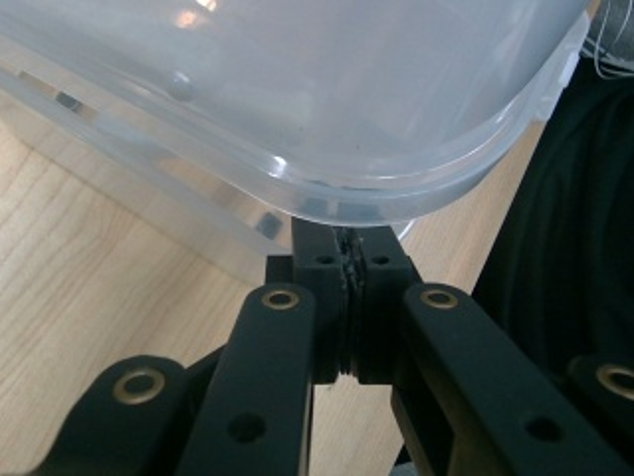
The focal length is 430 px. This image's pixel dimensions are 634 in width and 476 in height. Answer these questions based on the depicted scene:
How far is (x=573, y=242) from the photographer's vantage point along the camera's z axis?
258mm

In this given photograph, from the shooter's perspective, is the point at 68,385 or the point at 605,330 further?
the point at 605,330

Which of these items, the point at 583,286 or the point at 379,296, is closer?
the point at 379,296

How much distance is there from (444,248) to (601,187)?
0.11 metres

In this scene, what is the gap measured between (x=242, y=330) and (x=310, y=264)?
0.02 m

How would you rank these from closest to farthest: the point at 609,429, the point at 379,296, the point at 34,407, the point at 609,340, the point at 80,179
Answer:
the point at 609,429 → the point at 379,296 → the point at 34,407 → the point at 80,179 → the point at 609,340

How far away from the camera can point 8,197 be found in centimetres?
19.6

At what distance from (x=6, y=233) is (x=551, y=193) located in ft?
1.01

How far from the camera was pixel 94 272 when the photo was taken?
0.20 meters

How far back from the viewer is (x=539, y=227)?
0.28 meters

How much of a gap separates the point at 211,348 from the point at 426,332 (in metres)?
0.16

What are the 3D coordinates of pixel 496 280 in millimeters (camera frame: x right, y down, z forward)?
(114, 27, 278)

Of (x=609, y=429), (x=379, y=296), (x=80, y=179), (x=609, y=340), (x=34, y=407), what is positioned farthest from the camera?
(x=609, y=340)

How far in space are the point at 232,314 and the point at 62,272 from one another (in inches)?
3.21

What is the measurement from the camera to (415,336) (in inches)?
2.82

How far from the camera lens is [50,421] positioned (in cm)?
18.2

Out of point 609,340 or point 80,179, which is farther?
point 609,340

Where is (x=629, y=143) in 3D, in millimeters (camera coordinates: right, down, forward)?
(197, -60, 278)

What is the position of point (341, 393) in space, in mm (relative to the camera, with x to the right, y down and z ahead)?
(12, 78, 215)

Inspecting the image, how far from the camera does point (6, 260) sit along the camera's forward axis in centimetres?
19.0

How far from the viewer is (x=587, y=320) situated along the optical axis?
0.24 m

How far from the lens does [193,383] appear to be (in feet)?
0.21

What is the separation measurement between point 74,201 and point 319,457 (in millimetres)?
171
